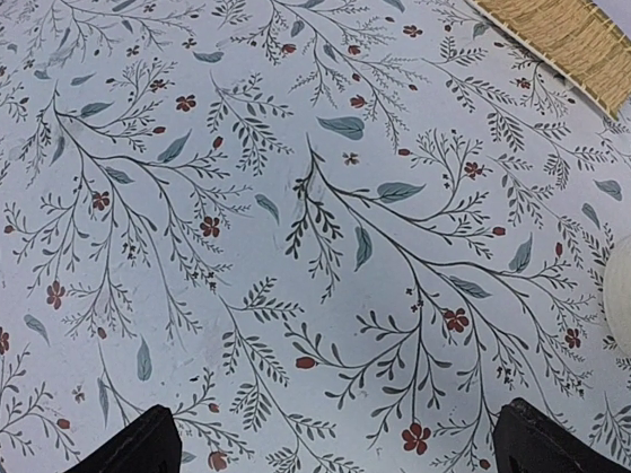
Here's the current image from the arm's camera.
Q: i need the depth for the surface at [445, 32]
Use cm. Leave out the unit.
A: 29.7
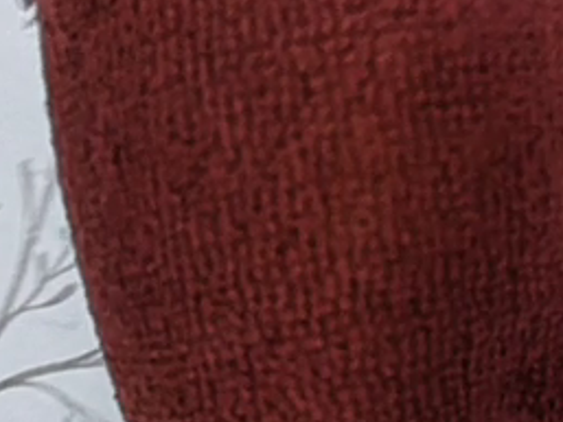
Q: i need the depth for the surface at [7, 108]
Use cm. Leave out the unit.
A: 11.0
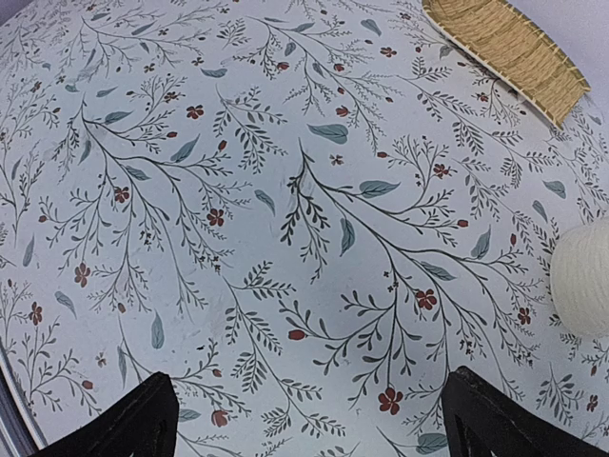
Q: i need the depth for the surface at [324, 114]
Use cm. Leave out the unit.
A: 26.3
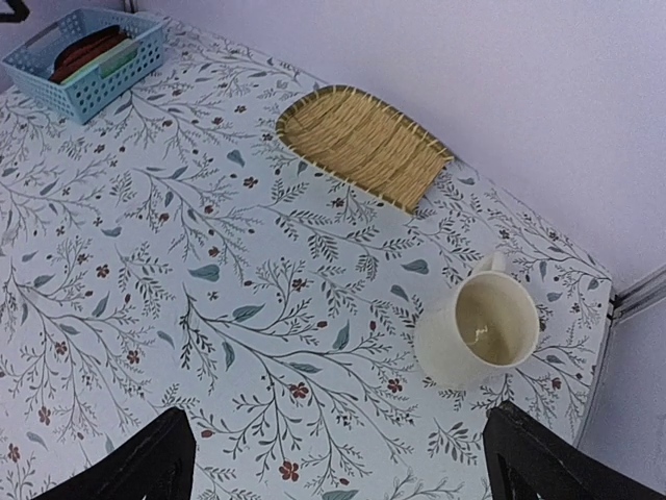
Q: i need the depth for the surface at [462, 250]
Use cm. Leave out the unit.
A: 40.4
